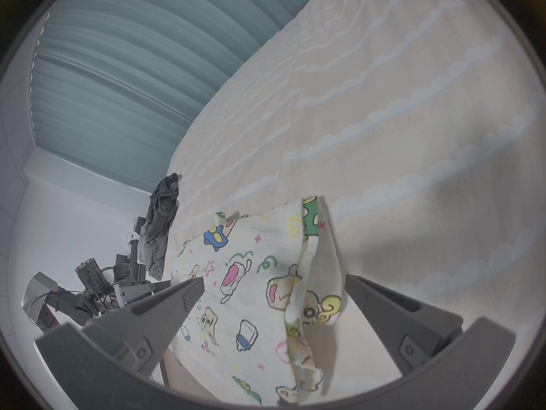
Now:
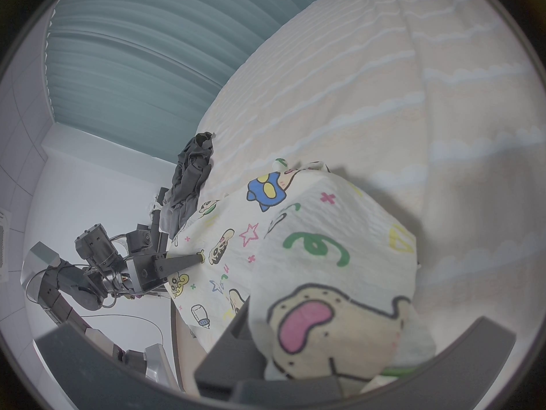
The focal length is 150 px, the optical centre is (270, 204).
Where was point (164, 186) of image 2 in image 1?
[141, 215]
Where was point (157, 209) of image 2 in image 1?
[135, 239]
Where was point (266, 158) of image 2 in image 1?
[205, 212]
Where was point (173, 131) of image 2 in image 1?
[148, 162]
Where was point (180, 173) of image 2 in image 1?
[152, 213]
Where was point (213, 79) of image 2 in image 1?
[184, 114]
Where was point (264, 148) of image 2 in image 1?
[205, 203]
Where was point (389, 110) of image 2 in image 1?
[262, 186]
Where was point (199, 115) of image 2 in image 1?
[173, 147]
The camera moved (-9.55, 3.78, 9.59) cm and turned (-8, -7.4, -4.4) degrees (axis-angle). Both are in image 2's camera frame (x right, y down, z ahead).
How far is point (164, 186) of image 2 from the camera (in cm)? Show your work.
In image 1: (141, 215)
Lens distortion: too large to triangulate
Estimated depth: about 206.2 cm
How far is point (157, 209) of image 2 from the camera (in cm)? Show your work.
In image 1: (135, 239)
Lens distortion: too large to triangulate
Estimated depth: about 193.5 cm
